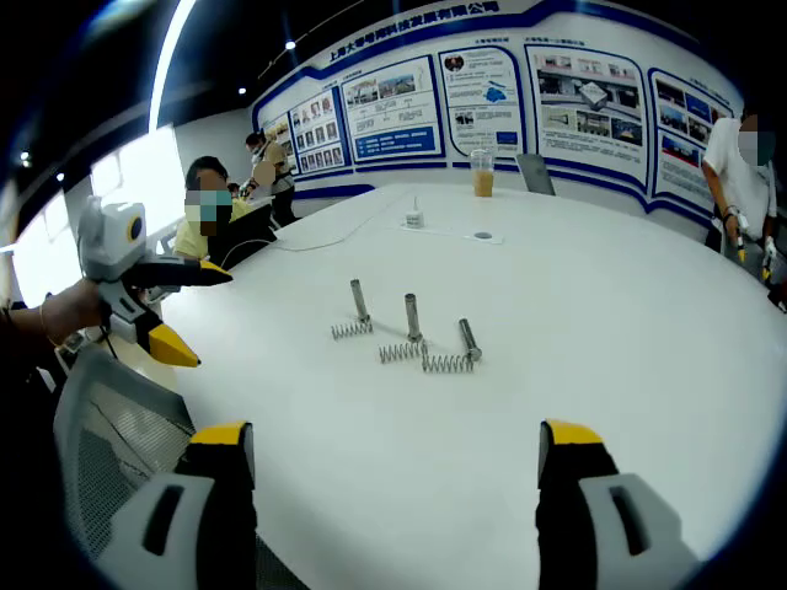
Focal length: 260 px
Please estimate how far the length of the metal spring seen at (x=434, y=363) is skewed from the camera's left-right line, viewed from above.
about 10 degrees
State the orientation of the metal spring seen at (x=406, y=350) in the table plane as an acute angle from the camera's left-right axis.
about 10 degrees
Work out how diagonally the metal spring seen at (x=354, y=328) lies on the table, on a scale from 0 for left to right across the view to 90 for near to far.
about 5 degrees
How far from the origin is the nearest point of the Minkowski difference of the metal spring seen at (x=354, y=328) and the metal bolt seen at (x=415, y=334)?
about 0.05 m
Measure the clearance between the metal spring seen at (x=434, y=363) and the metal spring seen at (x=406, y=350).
about 0.01 m
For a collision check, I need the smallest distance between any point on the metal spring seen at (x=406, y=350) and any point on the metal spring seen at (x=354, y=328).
about 0.04 m
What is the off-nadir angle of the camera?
about 57 degrees
